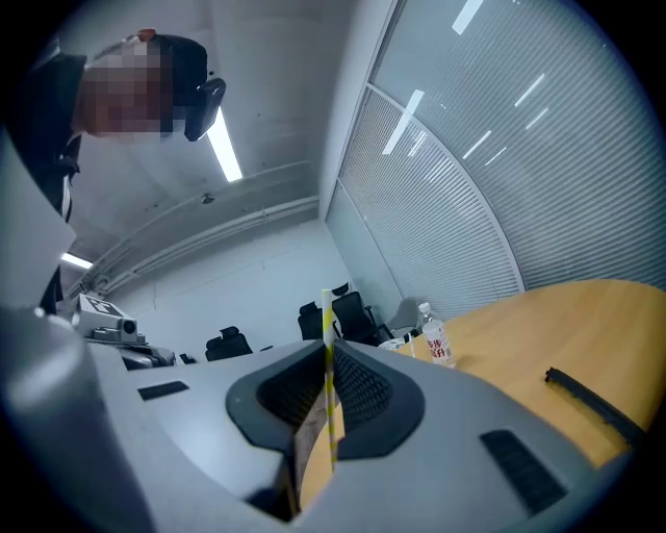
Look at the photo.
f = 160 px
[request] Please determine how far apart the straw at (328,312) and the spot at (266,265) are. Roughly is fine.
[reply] About 293cm apart.
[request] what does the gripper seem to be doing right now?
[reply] it seems to be holding a thin yellow and white striped stick, like a straw, upright between its jaws.
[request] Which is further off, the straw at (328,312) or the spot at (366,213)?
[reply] The spot at (366,213).
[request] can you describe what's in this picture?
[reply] a fisheye view of an office-like room with a gripper in front, a wooden table, black chairs, blinds behind glass and a person with a blurred face leaning in at the upper left.
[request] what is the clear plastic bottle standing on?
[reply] the bottle is standing on the wooden table.
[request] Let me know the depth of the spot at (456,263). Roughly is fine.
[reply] Roughly 88cm from the viewpoint.
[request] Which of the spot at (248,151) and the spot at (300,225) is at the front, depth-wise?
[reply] The spot at (248,151) is closer.
